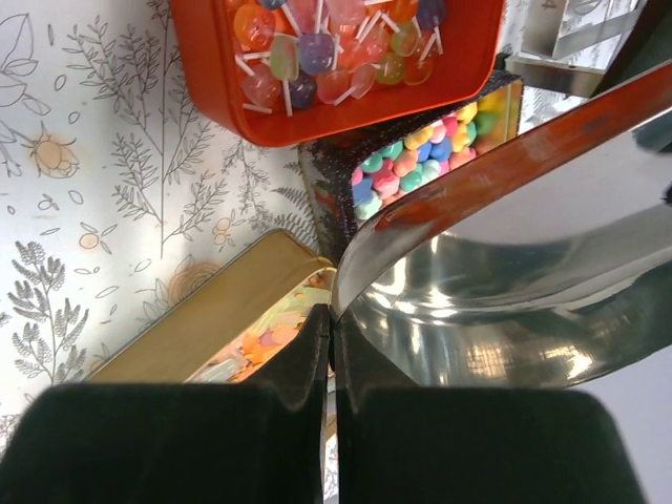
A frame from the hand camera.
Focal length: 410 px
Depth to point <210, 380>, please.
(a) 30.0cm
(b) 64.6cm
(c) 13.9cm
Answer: a
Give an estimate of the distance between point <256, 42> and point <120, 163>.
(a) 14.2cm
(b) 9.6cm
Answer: b
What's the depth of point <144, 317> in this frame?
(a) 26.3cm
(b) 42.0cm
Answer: a
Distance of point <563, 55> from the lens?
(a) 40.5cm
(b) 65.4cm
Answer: a
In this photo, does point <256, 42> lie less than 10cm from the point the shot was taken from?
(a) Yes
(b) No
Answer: b
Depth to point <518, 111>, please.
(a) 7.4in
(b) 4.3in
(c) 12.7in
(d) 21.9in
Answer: c
